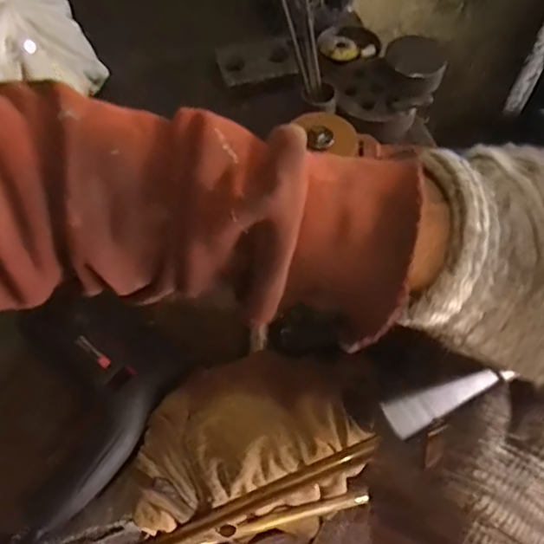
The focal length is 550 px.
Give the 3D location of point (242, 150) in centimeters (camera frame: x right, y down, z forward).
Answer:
(-1.1, -4.8, 21.4)

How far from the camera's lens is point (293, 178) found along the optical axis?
202mm

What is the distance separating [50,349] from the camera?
0.530 meters

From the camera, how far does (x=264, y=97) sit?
67.3 centimetres

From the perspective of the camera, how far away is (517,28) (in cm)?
115.8

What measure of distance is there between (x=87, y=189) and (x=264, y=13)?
72.7 centimetres

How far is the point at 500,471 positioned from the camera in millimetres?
276

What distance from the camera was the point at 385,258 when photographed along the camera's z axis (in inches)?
8.26

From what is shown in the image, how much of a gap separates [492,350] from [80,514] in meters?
0.392

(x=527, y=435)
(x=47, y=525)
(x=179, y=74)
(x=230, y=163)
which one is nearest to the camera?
(x=230, y=163)

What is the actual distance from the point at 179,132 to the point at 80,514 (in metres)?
0.387

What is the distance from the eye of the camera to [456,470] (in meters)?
0.278

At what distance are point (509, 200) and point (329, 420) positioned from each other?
30.9 cm

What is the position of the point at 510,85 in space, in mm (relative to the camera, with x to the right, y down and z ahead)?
(529, -413, 1211)

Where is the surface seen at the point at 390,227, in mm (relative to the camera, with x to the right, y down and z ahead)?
(45, -17, 209)

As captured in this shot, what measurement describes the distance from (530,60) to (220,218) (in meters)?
1.210

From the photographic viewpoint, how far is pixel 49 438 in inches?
19.67

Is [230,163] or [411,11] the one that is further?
[411,11]

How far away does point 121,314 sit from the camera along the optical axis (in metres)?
0.545

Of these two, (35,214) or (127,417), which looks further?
(127,417)

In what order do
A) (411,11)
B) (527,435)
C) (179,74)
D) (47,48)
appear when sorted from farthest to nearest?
(411,11) → (179,74) → (47,48) → (527,435)

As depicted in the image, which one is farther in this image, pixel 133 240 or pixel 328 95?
pixel 328 95

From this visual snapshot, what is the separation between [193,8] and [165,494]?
0.679 metres
